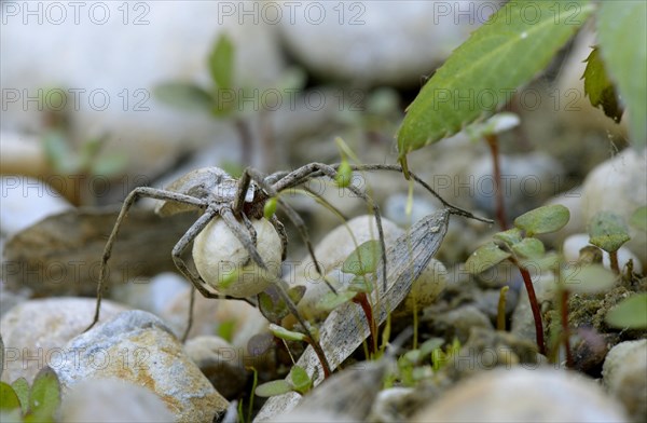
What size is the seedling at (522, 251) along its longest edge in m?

0.013

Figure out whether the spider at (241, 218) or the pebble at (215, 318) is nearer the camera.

spider

